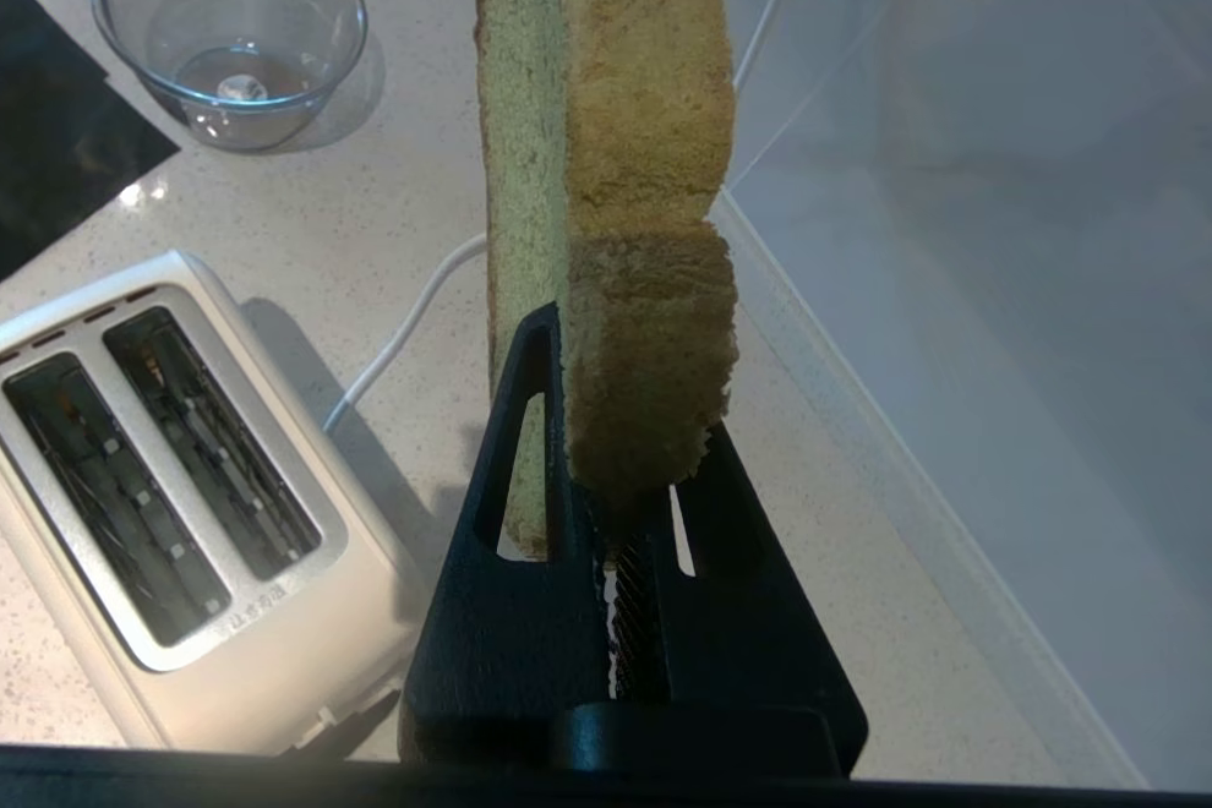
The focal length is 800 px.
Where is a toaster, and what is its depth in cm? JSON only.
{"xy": [159, 476], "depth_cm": 32.7}
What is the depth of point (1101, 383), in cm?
46.7
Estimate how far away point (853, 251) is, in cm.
57.2
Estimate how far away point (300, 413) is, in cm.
35.1
